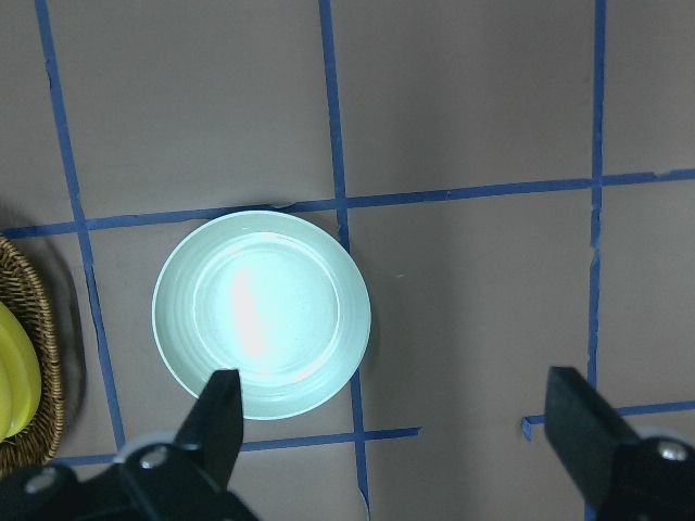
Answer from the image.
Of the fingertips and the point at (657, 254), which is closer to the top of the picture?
the point at (657, 254)
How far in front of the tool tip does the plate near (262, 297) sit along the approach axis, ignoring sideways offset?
0.312 meters
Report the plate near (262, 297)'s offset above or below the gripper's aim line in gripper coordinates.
0.064 meters down
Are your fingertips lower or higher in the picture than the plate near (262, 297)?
lower
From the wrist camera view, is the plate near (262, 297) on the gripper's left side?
yes
